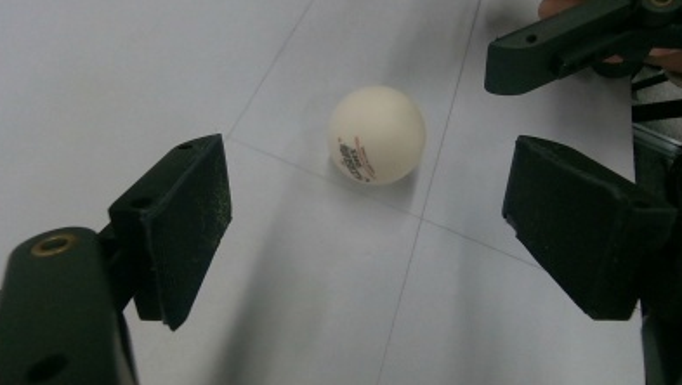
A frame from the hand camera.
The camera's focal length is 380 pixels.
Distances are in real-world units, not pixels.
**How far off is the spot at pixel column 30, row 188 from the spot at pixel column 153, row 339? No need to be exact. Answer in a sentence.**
The actual distance between the spot at pixel column 153, row 339 and the spot at pixel column 30, row 188 is close to 7 centimeters.

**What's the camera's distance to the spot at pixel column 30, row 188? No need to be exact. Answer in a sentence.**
Relative to the camera, the spot at pixel column 30, row 188 sits at a depth of 14 centimeters.

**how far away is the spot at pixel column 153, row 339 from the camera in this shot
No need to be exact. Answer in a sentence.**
From the look of it, the spot at pixel column 153, row 339 is 13 centimeters from the camera.

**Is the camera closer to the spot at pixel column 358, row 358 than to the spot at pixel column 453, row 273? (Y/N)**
Y.

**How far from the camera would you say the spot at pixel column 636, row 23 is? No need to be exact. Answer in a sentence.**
The camera's distance to the spot at pixel column 636, row 23 comes out to 12 centimeters.

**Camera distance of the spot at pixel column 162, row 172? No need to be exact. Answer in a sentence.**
The distance from the camera to the spot at pixel column 162, row 172 is 8 centimeters.

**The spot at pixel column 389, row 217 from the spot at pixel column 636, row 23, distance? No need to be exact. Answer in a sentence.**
In the real scene, the spot at pixel column 389, row 217 and the spot at pixel column 636, row 23 are separated by 11 centimeters, point to point.

